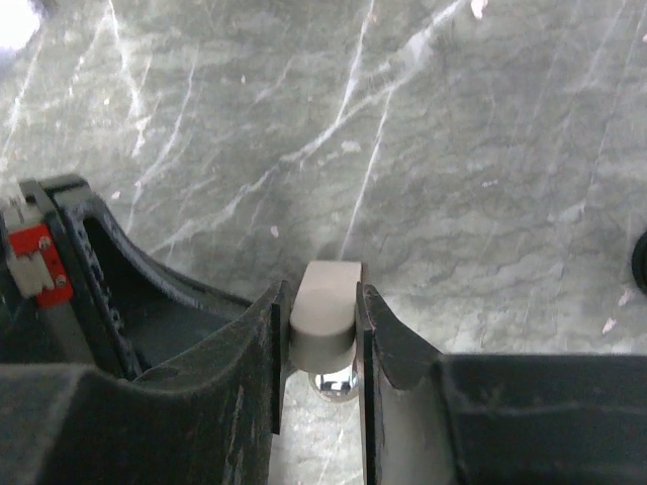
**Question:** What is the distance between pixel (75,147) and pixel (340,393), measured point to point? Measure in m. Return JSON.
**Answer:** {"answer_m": 0.183}

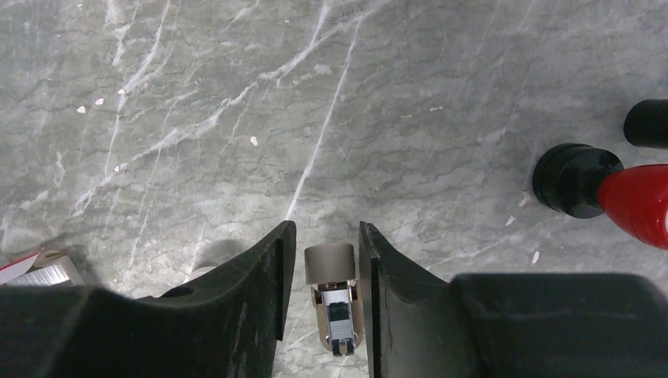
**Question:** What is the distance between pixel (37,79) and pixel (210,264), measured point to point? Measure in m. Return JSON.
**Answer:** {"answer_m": 0.135}

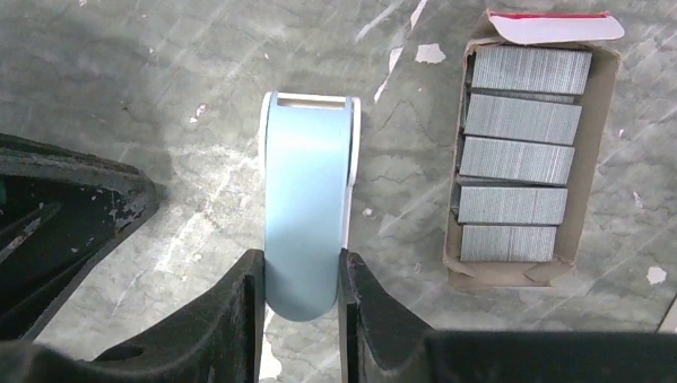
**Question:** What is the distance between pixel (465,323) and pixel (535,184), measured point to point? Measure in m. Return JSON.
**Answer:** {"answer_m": 0.056}

